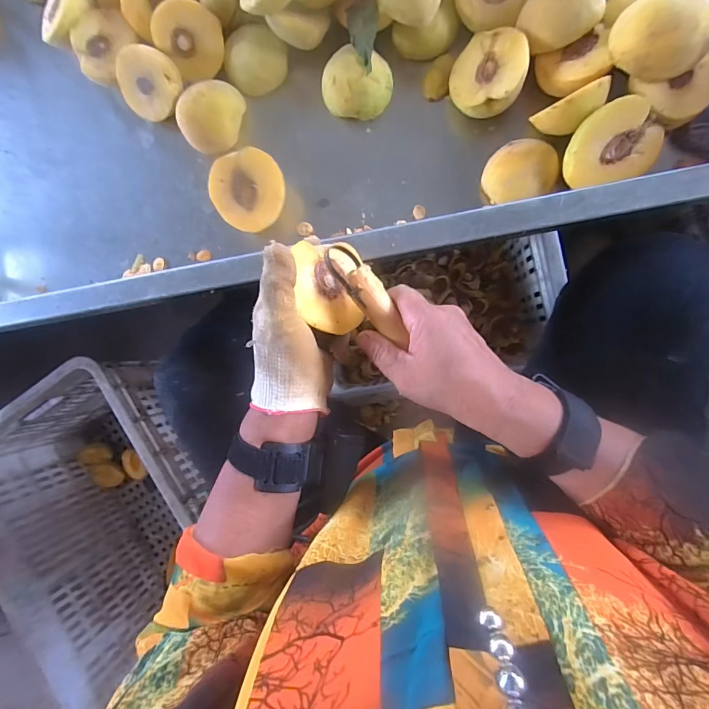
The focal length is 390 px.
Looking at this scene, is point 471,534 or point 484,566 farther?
point 471,534

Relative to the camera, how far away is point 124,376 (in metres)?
0.644

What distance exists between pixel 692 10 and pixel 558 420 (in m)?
0.315

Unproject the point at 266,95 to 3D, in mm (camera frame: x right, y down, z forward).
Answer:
(-91, -267, 404)

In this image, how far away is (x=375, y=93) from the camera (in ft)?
1.229

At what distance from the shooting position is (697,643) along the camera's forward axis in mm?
167

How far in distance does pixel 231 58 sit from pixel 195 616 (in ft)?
1.582

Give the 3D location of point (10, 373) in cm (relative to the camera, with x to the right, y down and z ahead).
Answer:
(-101.1, 5.6, 115.4)

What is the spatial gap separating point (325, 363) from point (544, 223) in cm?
21.3

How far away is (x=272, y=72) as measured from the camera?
0.388 metres

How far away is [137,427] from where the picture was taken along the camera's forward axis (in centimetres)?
58.6

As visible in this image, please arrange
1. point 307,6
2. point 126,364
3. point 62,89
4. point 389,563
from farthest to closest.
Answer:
point 126,364 > point 62,89 > point 307,6 > point 389,563

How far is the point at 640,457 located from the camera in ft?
0.781

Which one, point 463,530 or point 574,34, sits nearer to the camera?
point 463,530

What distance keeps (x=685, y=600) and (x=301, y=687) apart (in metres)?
0.187

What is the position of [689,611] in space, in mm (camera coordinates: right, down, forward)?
(159, 122, 186)

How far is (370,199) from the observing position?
1.297 ft

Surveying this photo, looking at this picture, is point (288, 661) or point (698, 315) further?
point (698, 315)

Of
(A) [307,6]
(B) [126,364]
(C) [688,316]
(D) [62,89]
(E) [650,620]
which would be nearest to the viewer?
(E) [650,620]

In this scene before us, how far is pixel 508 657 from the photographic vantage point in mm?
163

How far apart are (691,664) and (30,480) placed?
950mm

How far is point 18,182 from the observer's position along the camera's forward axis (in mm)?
443

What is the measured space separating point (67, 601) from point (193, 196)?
0.728 meters
